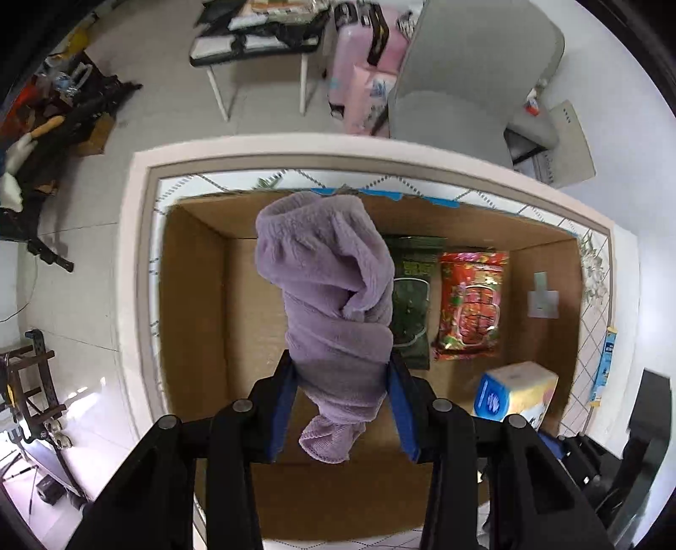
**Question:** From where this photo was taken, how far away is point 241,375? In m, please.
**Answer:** About 0.228 m.

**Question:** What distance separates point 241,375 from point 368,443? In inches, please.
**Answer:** Straight line: 6.0 in.

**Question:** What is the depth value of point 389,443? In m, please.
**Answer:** I'd say 0.249 m.

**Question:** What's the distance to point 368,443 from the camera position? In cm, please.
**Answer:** Close to 24.6 cm.

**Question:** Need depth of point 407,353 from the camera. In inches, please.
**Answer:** Depth: 8.8 in.

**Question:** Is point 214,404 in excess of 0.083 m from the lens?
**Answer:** Yes

